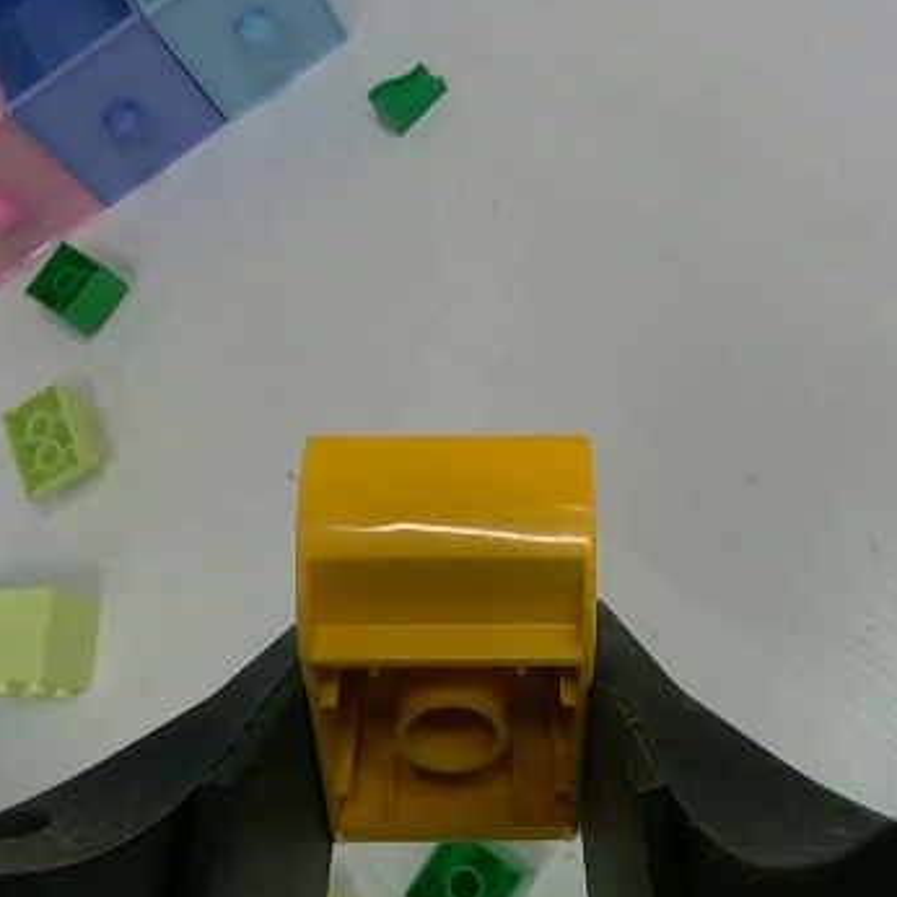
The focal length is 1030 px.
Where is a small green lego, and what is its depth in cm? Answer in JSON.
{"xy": [58, 449], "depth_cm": 45.5}
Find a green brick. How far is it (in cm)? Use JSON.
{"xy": [467, 890], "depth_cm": 35.2}
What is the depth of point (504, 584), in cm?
11.0
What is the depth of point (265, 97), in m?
0.506
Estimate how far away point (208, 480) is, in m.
0.449
